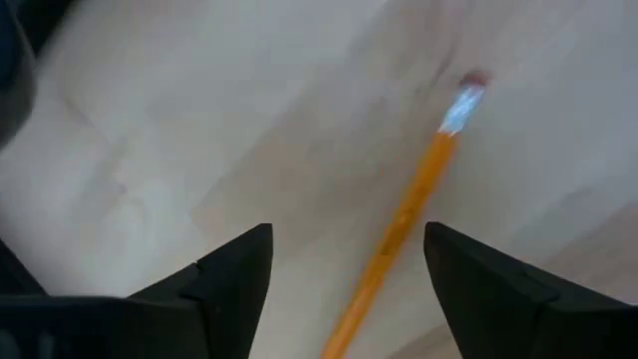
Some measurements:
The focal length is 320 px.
<question>Checking alignment with the orange pencil at (400, 224): does the arm go left or right?</question>
<answer>right</answer>
<question>What distance is the orange pencil at (400, 224) from the camera at? I need it in millimetres. Leave out the unit.</question>
<answer>118</answer>
